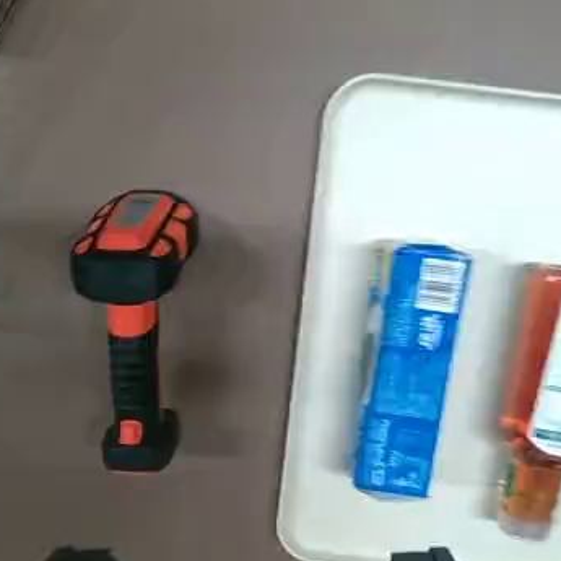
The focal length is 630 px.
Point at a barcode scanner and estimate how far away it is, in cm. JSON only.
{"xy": [139, 241], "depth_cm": 40.4}
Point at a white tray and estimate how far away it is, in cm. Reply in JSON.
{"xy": [514, 179], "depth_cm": 44.8}
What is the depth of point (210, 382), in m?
0.499
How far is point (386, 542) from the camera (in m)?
0.525
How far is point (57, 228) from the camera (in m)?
0.476
